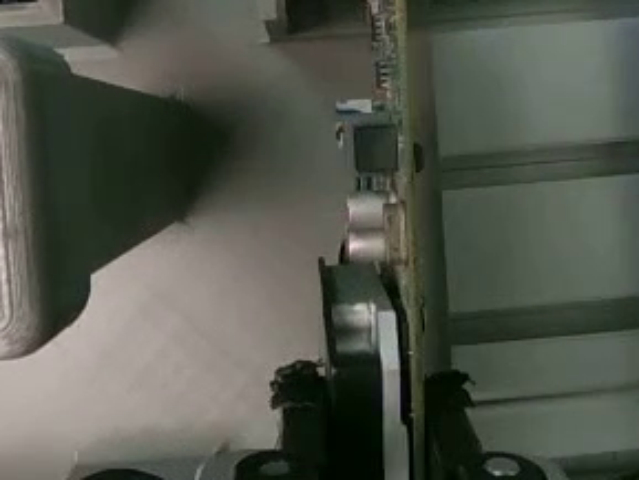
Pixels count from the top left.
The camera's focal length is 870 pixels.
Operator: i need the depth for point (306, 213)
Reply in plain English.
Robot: 21.6 cm or so.
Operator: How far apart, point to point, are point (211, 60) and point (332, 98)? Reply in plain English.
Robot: They're about 3.1 cm apart.
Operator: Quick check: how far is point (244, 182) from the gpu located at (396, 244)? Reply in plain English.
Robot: Approximately 7.1 cm.
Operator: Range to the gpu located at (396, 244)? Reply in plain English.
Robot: About 15.3 cm from the camera.
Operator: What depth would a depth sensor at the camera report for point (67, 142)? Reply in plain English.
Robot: Depth: 8.5 cm.
